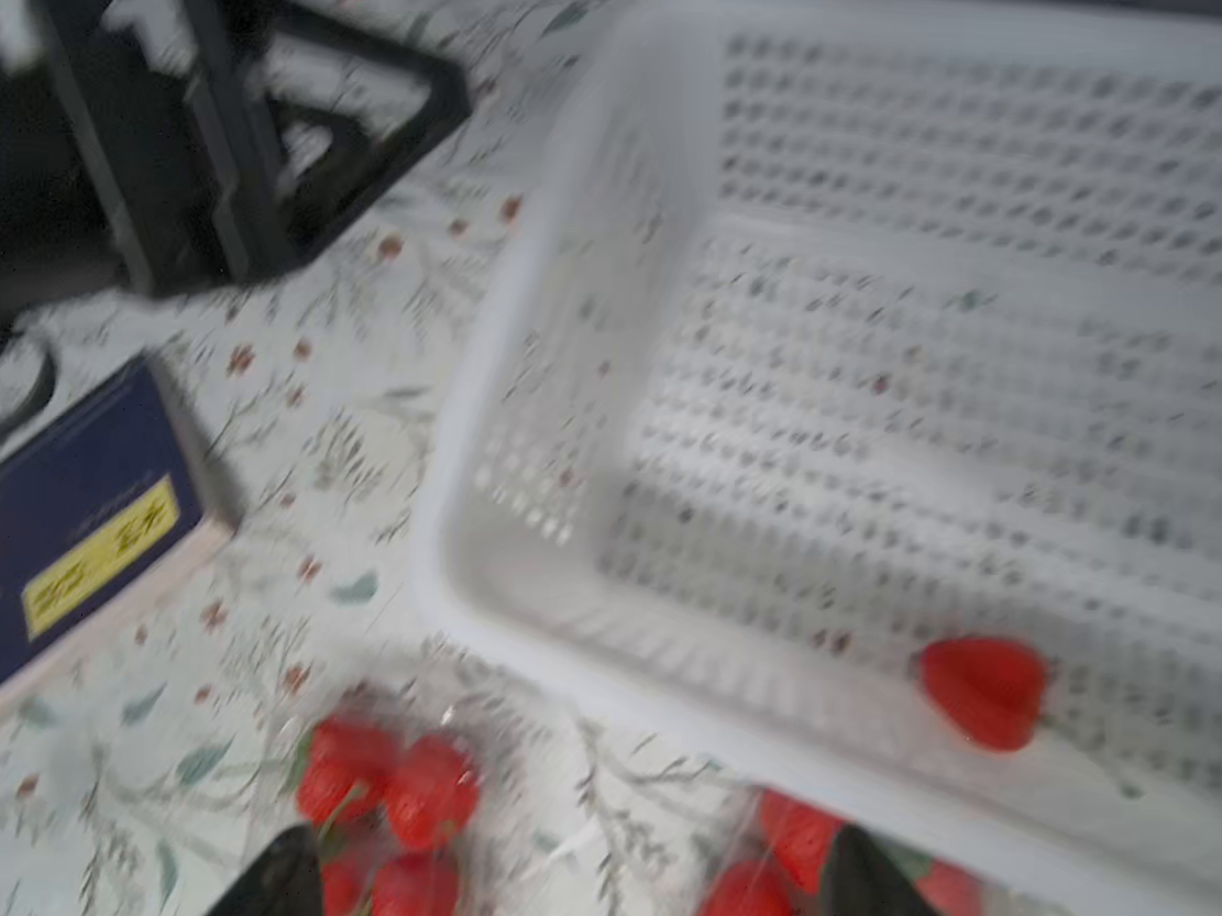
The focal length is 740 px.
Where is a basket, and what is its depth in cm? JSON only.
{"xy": [526, 313], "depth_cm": 27.0}
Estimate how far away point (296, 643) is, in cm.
36.2
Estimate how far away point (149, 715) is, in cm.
36.6
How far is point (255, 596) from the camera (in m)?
0.375
